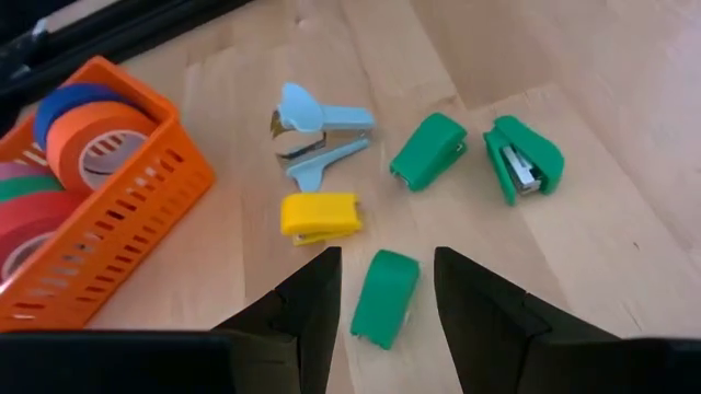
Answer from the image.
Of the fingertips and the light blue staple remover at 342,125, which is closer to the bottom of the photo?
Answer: The fingertips
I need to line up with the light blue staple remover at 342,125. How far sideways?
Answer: Left by 0.6 in
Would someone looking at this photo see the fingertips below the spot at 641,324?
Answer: No
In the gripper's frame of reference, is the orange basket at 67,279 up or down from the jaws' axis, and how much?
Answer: Down by 1.7 in
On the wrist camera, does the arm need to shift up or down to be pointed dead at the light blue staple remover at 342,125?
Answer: Up
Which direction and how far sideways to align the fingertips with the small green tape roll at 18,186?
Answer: Left by 7.6 in
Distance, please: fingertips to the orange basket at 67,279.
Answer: 6.7 in
